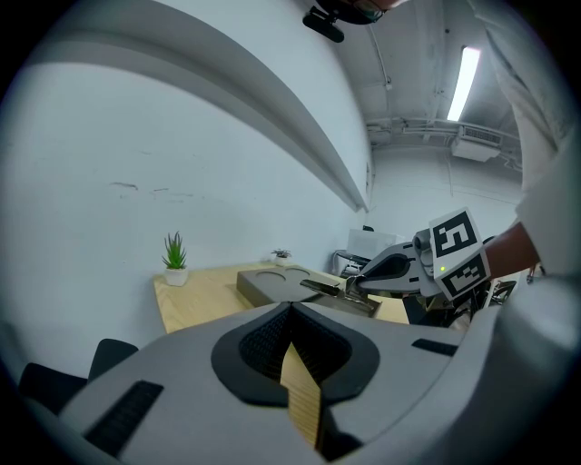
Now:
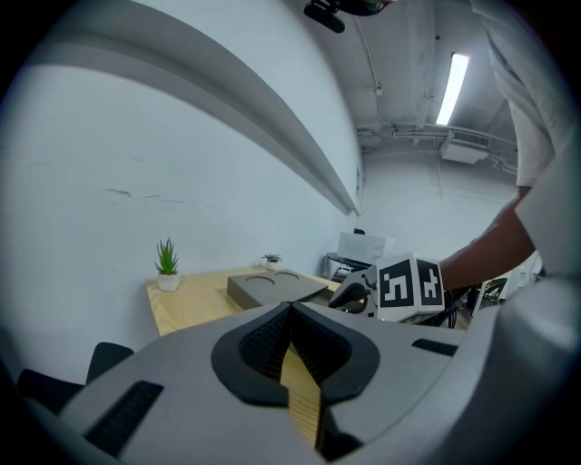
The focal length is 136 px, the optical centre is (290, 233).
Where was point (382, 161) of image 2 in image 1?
[392, 157]
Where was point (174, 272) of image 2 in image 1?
[182, 266]
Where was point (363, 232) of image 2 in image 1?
[372, 229]
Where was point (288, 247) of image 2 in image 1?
[297, 243]
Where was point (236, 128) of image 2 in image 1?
[245, 121]
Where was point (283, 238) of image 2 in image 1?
[293, 234]
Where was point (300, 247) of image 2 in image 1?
[309, 243]
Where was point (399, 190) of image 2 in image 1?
[410, 187]
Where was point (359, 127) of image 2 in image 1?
[368, 122]
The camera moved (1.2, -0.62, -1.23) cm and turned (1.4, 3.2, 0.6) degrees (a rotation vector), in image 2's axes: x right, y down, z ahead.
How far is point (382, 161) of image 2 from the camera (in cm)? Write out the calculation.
Same point in image 1: (392, 157)
Lens distortion: too large to triangulate
Estimated depth: about 279.5 cm
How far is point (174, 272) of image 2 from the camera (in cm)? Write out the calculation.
Same point in image 1: (182, 266)
Lens distortion: too large to triangulate
Estimated depth: about 29.4 cm
